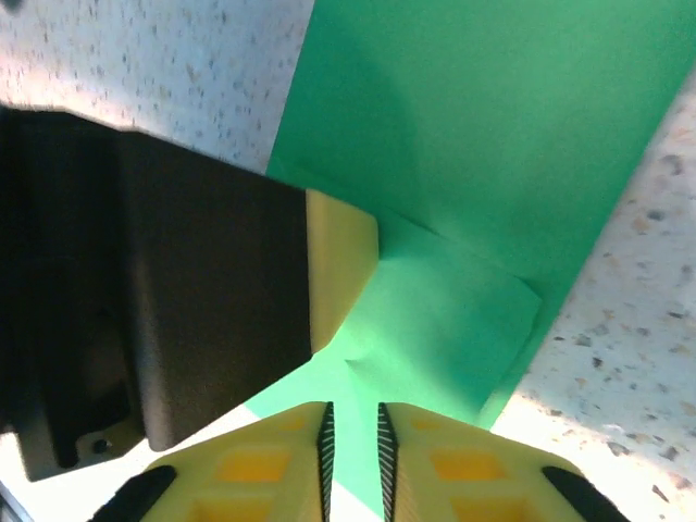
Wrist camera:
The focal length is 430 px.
### Can you estimate how far pixel [48, 487] is from pixel [236, 348], in centimeters? Roughly is fine.
Roughly 25 centimetres in a straight line.

### how far away is pixel [237, 375] from pixel [322, 77]
(Unit: centimeters) Roughly is fine.
9 centimetres

### Give the depth of pixel [236, 348] relative to the camera. (Unit: centimeters) Roughly is fine.
Roughly 8 centimetres from the viewpoint.

